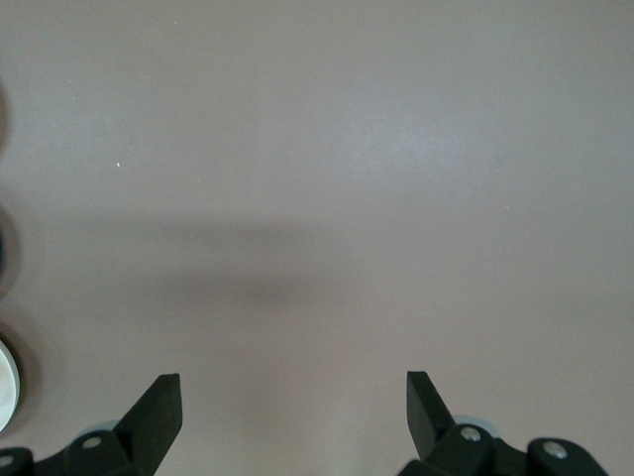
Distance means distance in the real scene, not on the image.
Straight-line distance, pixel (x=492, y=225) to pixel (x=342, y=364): 12.0 inches.
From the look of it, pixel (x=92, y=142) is 21.6 inches from the camera.
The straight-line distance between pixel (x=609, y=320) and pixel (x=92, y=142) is 31.6 inches.
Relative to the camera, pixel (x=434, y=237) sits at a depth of 21.8 inches.
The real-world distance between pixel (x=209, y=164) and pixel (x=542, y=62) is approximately 18.7 inches.
